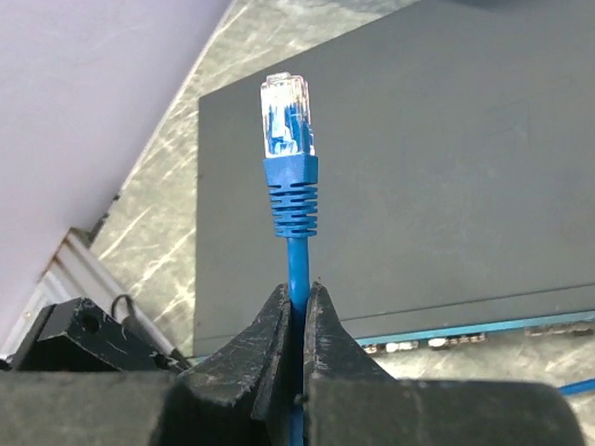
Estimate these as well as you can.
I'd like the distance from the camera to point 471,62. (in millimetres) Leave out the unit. 357
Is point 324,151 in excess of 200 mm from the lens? yes
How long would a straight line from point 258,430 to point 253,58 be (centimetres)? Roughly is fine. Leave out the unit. 55
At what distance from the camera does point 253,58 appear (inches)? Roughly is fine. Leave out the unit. 22
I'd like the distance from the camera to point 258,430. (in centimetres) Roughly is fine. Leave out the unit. 5
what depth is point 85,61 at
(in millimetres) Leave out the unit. 561
